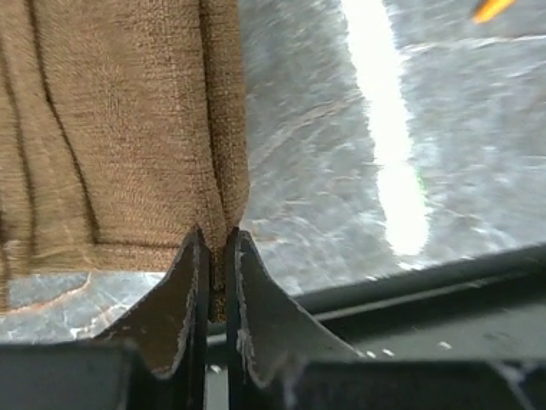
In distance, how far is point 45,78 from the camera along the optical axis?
6.46 inches

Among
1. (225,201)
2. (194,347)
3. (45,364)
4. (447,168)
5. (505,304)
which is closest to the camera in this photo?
(45,364)

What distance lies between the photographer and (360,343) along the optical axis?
0.683ft

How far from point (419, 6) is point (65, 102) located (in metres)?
0.11

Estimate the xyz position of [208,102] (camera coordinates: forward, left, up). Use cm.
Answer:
(15.5, 1.8, 2.9)

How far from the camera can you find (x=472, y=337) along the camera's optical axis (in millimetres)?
209

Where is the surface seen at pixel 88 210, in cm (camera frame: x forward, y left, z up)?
(17.9, 6.0, -0.2)

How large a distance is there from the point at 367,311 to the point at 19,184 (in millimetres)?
127

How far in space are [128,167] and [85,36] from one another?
0.131 feet

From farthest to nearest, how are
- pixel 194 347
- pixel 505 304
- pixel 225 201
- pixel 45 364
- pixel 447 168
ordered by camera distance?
pixel 505 304 > pixel 447 168 > pixel 225 201 > pixel 194 347 > pixel 45 364

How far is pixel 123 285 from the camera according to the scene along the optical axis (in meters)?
0.20

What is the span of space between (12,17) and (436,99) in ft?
0.42

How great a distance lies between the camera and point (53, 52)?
0.526 feet

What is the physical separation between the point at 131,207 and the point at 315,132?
0.205 ft

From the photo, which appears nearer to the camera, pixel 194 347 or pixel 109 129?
pixel 194 347

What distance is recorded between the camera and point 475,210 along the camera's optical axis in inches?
7.50

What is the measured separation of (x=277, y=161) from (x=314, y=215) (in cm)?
2.3

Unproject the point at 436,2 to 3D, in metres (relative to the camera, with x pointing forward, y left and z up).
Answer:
(0.164, -0.047, 0.059)

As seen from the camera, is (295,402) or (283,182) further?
(283,182)

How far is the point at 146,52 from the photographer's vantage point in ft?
0.48

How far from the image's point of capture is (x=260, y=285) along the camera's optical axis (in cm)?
10.7

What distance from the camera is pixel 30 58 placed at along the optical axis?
0.16 metres

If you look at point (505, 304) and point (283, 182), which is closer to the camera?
point (283, 182)
